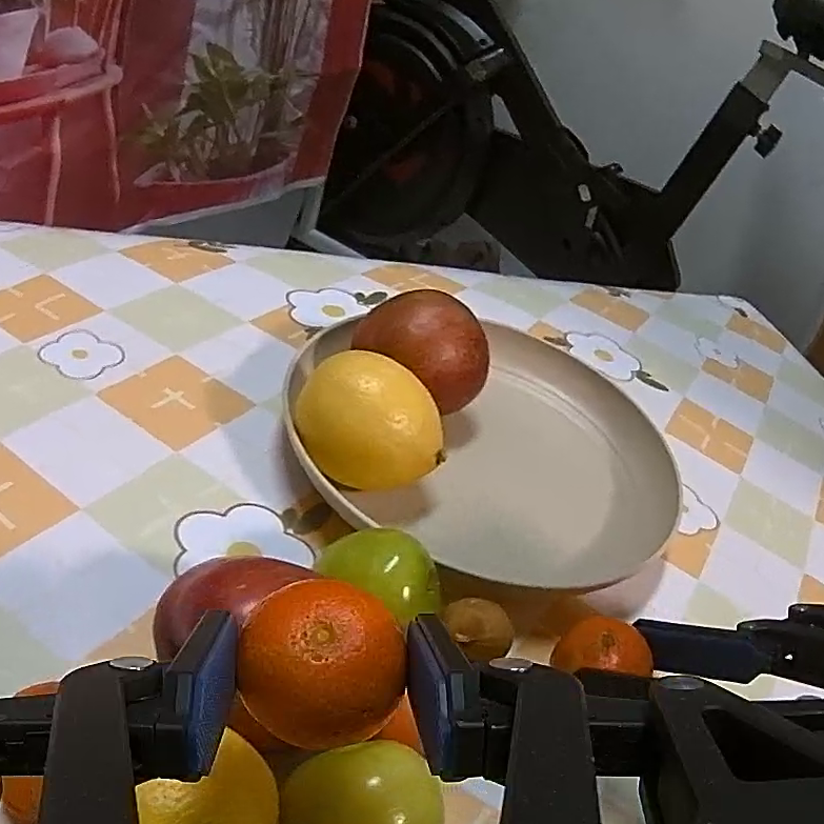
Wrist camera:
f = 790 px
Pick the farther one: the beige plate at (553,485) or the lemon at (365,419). beige plate
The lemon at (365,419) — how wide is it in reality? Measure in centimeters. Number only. 5.6
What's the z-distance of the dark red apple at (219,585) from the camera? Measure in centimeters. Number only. 21.9
